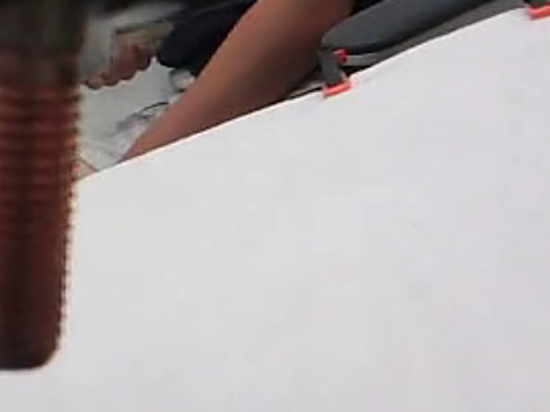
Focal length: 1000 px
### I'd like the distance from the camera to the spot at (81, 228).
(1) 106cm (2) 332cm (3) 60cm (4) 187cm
3

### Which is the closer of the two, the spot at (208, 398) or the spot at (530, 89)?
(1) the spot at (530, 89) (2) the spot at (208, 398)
2

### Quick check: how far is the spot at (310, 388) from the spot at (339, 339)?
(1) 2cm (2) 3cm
2

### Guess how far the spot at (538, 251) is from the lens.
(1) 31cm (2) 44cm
2

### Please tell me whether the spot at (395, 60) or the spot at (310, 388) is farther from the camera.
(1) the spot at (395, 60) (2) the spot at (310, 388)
1

